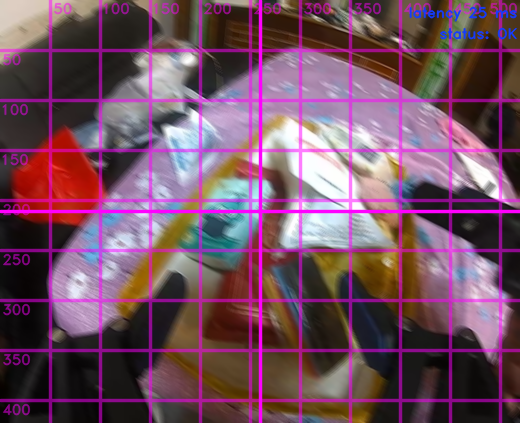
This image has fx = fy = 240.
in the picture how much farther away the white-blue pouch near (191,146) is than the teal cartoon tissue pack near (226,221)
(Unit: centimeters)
5.6
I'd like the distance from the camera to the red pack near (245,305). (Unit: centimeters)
15.5
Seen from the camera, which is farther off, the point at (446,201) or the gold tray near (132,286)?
gold tray near (132,286)
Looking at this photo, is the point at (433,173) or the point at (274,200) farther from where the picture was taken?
point at (433,173)
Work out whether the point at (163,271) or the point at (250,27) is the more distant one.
point at (250,27)
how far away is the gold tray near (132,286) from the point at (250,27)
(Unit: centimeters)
138.2
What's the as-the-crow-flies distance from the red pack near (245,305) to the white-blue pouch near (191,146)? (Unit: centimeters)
16.2
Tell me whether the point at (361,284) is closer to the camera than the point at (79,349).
No.
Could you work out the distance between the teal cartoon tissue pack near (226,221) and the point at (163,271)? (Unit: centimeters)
6.4
